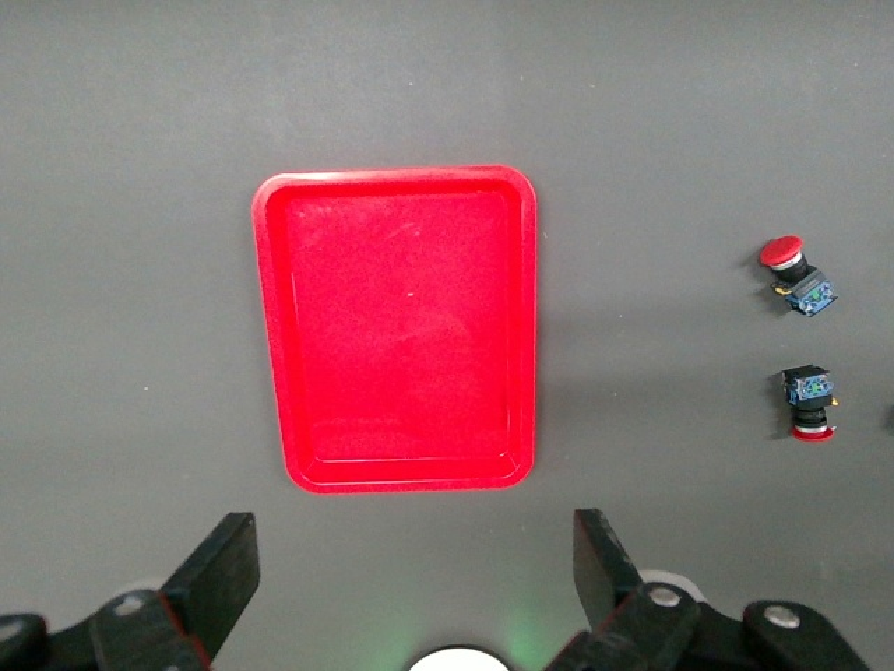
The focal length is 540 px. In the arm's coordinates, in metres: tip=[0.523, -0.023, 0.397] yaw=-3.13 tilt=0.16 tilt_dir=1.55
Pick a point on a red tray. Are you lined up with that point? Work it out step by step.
Red tray: at (398, 273)
Where the gripper would land: (443, 306)
Offset right in the image ≈ -0.044 m
Offset up in the image ≈ 0.035 m
Image right, in the arm's axes = (cos(yaw), sin(yaw)) = (cos(-3.13), sin(-3.13)) = (-1.000, -0.012)
Image up, in the arm's axes = (-sin(yaw), cos(yaw)) = (0.012, -1.000)
Move = offset right × image right + offset up × image up = -0.044 × (-1.000, -0.012) + 0.035 × (0.012, -1.000) = (0.044, -0.034) m
New position = tip + move = (0.523, -0.023) + (0.044, -0.034) = (0.567, -0.057) m
Distance to move = √(0.044² + (-0.034)²) = 0.056 m
Lined up (within 0.02 m)? 0.056 ≥ 0.02, so no
